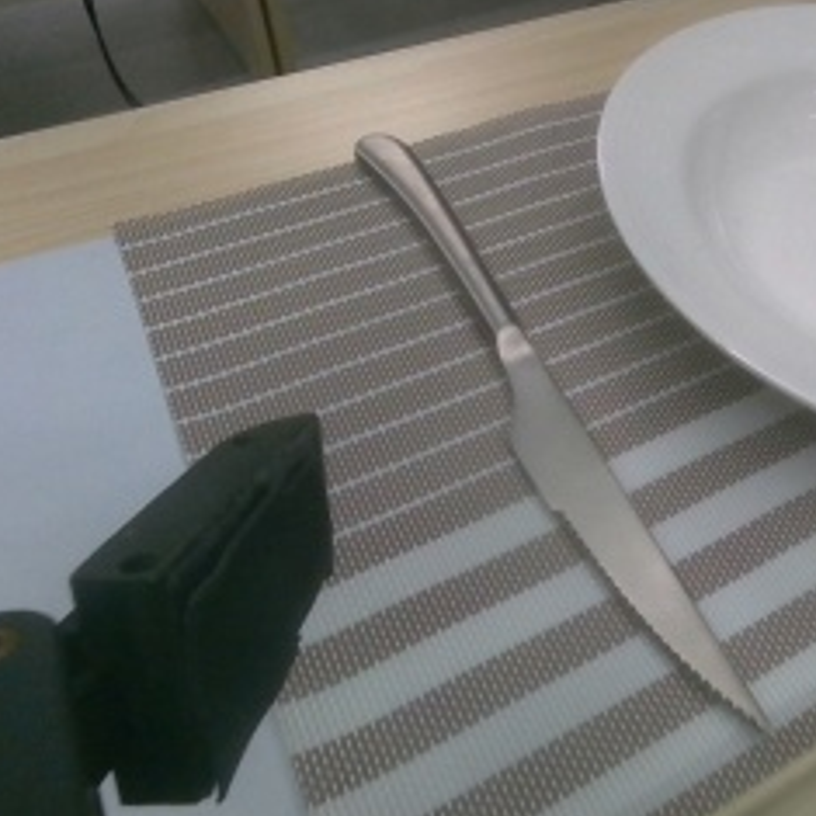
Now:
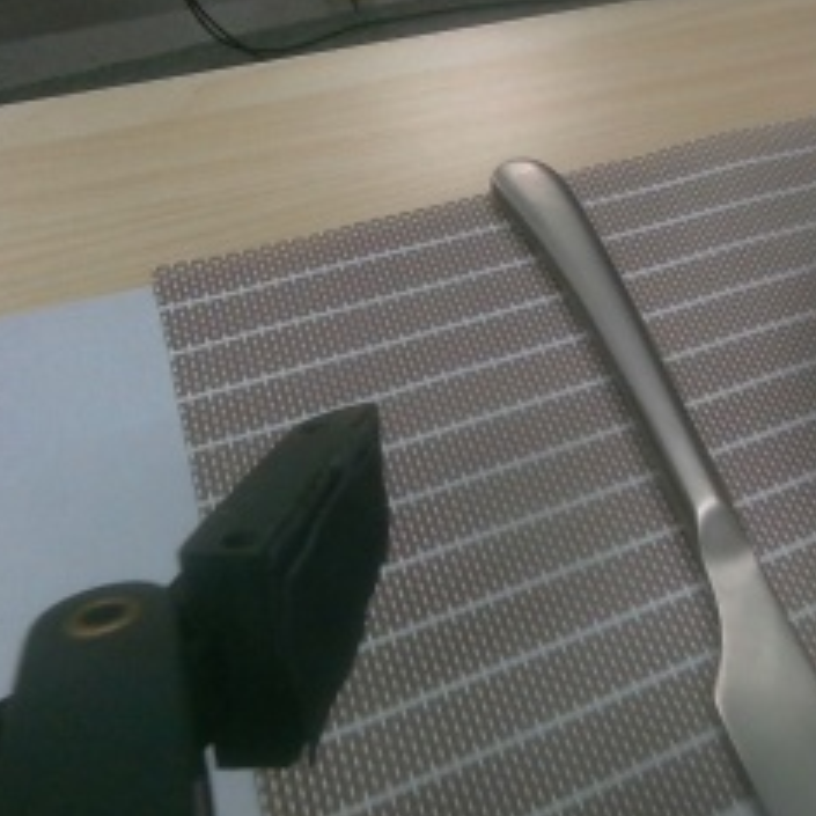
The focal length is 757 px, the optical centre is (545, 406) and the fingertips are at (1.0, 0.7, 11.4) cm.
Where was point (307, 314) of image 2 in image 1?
[226, 243]
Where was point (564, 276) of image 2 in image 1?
[409, 207]
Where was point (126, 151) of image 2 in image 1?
[87, 163]
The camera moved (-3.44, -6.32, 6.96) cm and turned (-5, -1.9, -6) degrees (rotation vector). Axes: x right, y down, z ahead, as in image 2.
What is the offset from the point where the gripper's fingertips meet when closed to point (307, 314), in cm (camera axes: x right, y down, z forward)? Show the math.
In image 1: (226, 243)
Lens distortion: small
Corrected for the turn = (226, 243) rotated by (5, 1.9, 6) degrees = (270, 143)
Disparity in y = 143 - 314 = -171 px
Pixels from centre = 143 - 406 = -263 px
Depth = (focal length · move down - pixels from centre · move ahead) / disparity = (757 · (-6.32) - (-263) · 6.96) / (-171) = (-4784.24 - (-1830.48)) / (-171) = -2953.76 / (-171) = 17.3 cm
Right of the camera = (x - centre x) · depth / focal length = (307 - 545) · 17.3 / 757 = -5.4 cm
Down from the camera = (y - centre y) · depth / focal length = (314 - 406) · 17.3 / 757 = -2.1 cm
Offset = (right, down, depth) - fingertips = (-5.4, -2.1, 17.3) - (1.0, 0.7, 11.4) = (-6.4, -2.8, 5.9) cm
Is that point where the fingertips would close? no
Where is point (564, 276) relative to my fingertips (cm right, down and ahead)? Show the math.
In image 1: (409, 207)
Lens distortion: small
Corrected for the turn = (409, 207) rotated by (5, 1.9, 6) degrees = (457, 124)
Disparity in y = 124 - 276 = -152 px
Pixels from centre = 124 - 406 = -282 px
Depth = (focal length · move down - pixels from centre · move ahead) / disparity = (757 · (-6.32) - (-282) · 6.96) / (-152) = (-4784.24 - (-1962.72)) / (-152) = -2821.52 / (-152) = 18.6 cm
Right of the camera = (x - centre x) · depth / focal length = (564 - 545) · 18.6 / 757 = 0.5 cm
Down from the camera = (y - centre y) · depth / focal length = (276 - 406) · 18.6 / 757 = -3.2 cm
Offset = (right, down, depth) - fingertips = (0.5, -3.2, 18.6) - (1.0, 0.7, 11.4) = (-0.5, -3.9, 7.2) cm
Is that point where the fingertips would close? no
